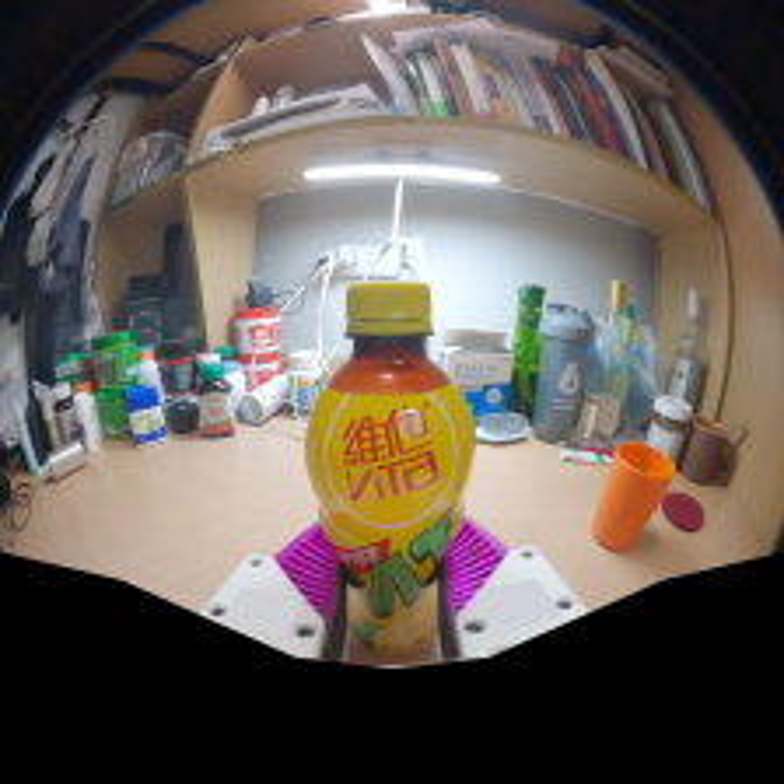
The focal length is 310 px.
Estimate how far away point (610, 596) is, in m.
0.16
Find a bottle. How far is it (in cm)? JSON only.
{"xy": [390, 435], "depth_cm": 7.7}
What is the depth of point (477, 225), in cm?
62.8
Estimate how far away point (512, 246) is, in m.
0.63
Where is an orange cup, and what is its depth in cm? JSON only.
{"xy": [638, 488], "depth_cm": 18.9}
